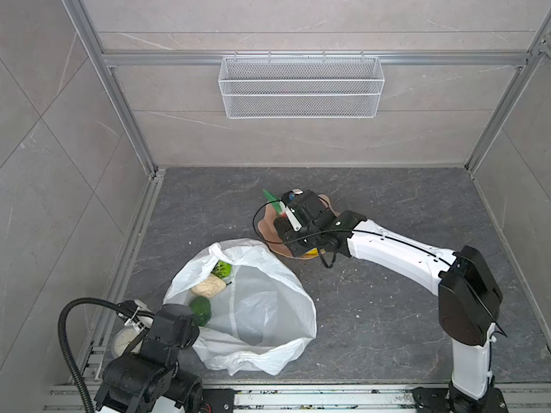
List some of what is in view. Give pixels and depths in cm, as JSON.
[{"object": "white wire mesh basket", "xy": [309, 91], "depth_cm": 89.8}]
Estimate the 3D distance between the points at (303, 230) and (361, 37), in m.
0.55
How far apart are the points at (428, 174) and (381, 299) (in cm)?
53.8
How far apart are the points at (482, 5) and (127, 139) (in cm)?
110.2
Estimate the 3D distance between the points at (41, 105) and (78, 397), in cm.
61.6
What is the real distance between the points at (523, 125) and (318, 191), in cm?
64.6
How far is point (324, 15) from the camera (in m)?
0.85
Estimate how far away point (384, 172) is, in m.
1.22
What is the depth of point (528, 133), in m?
0.98
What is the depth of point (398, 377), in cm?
79.6
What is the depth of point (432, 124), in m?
1.13
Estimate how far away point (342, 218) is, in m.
0.65
